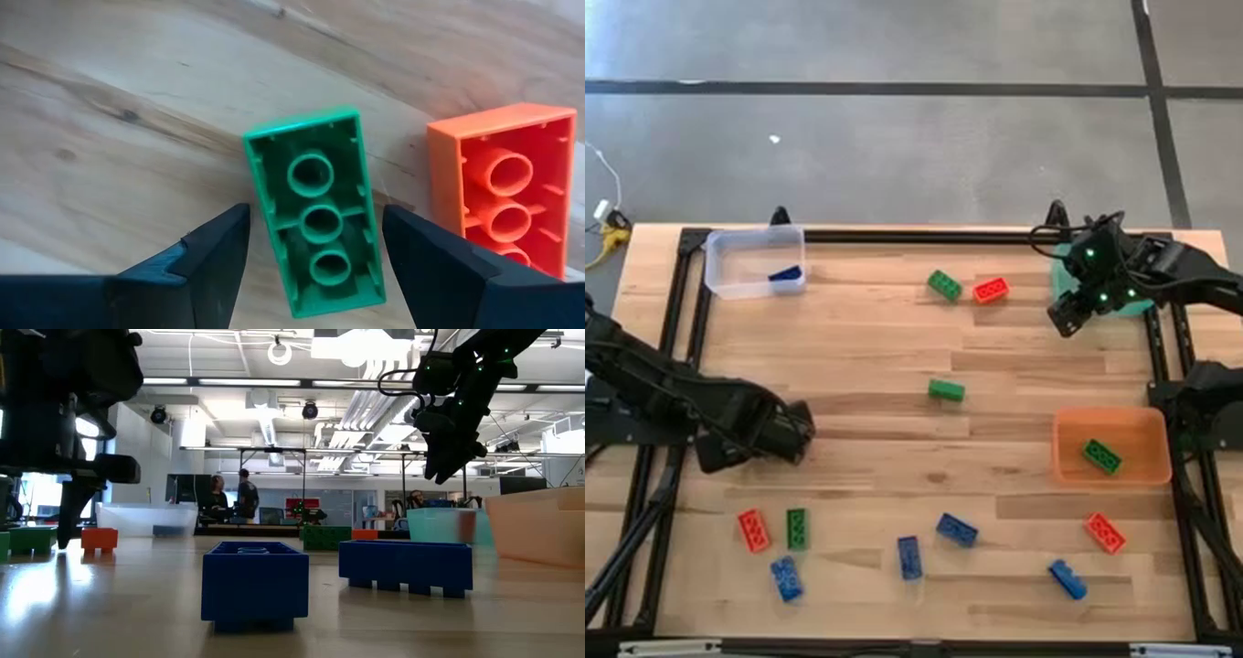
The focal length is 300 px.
Give me the in-plane correction for aiming the gripper at the red block @ (x=508, y=191). In millimeters, please. Just the number. Use signs: + is left and down.
(-53, -19)
how far left-right is the green block @ (x=319, y=224) relative to the hand
In millimeters, please. Just the number. Count left as positive.
+2
What's the distance to the green block @ (x=319, y=224) from the camera position, in millimeters? Just the number.
97
